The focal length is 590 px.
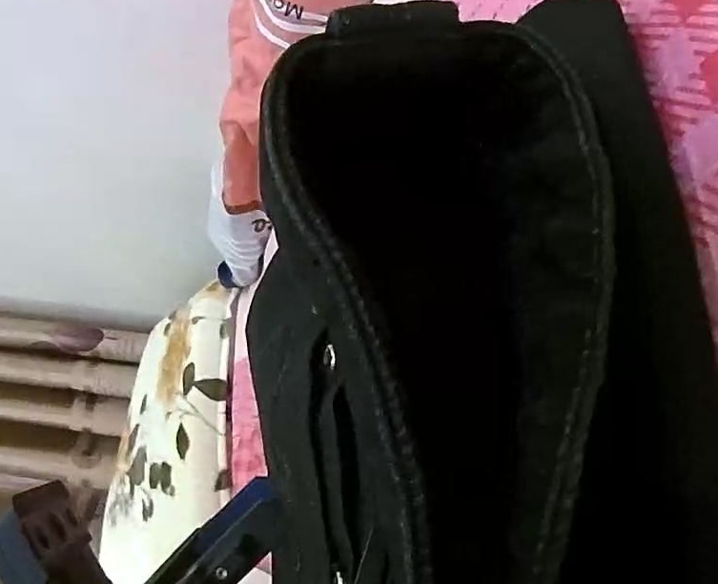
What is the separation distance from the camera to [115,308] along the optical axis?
129.1 centimetres

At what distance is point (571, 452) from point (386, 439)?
0.029m

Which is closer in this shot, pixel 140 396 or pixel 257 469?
pixel 257 469

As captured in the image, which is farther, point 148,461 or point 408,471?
point 148,461

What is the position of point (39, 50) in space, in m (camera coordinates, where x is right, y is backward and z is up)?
(-0.434, -0.656, 0.334)

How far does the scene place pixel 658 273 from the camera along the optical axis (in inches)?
3.83

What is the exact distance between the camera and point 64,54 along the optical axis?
2.198 ft

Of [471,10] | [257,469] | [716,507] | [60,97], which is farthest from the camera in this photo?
[60,97]

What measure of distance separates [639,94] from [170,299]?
49.30 inches

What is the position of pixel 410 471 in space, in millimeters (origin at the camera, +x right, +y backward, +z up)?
(8, -88, -28)

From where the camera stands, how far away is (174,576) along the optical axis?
0.292m

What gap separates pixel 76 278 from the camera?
1.174 metres

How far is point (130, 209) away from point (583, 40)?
0.976 meters

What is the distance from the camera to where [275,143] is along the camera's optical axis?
0.106 meters

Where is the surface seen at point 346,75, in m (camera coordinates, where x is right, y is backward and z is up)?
(-0.004, -0.114, 0.044)

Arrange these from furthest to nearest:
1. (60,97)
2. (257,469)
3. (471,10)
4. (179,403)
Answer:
(179,403) > (60,97) > (257,469) > (471,10)

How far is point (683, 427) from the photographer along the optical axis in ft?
0.284

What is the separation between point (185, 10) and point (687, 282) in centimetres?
68.8

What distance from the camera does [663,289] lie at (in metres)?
0.096

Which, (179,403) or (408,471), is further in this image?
(179,403)

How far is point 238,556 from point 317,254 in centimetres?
16.9

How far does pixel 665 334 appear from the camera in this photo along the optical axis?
0.093 metres

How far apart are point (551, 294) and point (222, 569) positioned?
186mm
